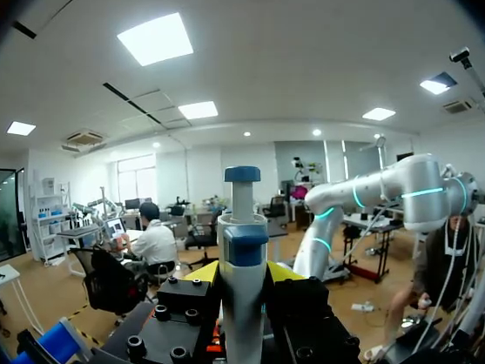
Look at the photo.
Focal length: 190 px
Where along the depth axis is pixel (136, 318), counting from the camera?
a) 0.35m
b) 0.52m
b) 0.52m
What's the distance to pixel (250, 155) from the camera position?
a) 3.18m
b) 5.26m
b) 5.26m
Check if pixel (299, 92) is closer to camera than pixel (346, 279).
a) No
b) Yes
a) No
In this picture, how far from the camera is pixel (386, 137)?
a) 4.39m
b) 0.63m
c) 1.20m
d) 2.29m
a) 4.39m
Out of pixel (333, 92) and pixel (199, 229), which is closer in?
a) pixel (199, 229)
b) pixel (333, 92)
b) pixel (333, 92)
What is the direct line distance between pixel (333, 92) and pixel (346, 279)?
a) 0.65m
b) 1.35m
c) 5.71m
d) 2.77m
d) 2.77m
